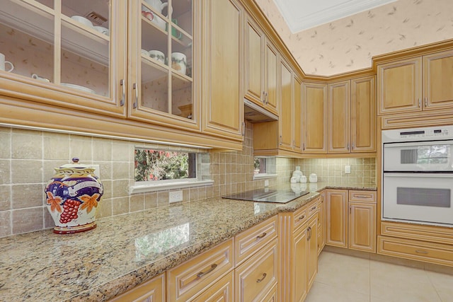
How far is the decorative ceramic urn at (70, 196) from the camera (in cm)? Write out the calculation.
Edge pixels: (74, 158), (74, 233)
Physical size ≈ 29.2 cm
Size in the image = 233 - 158 = 75 px
Focal length ≈ 220 px
Depth = focal length × physical size / size in the image = 220 × 29.2 / 75 = 85.7 cm
